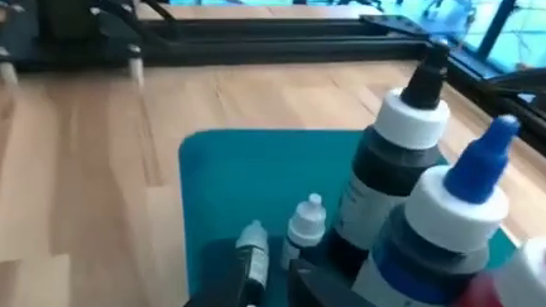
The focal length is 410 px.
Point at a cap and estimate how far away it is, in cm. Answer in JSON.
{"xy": [473, 176], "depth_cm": 11.9}
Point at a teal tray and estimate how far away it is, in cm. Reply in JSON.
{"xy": [252, 169], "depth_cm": 21.0}
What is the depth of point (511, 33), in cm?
303.4
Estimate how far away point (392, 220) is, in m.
0.142
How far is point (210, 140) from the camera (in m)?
0.194
